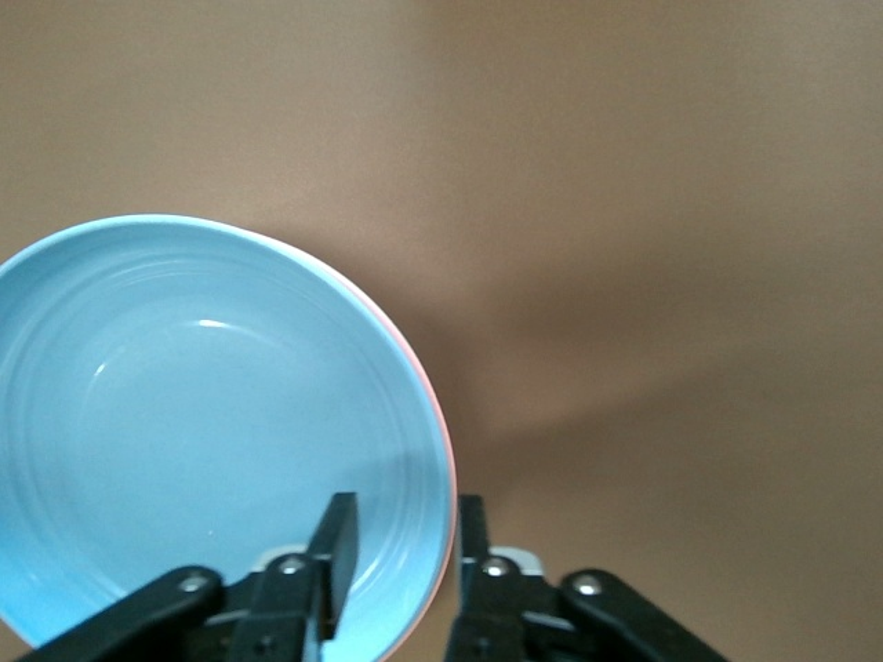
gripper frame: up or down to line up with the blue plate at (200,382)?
up

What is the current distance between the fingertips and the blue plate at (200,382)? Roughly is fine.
about 12 centimeters

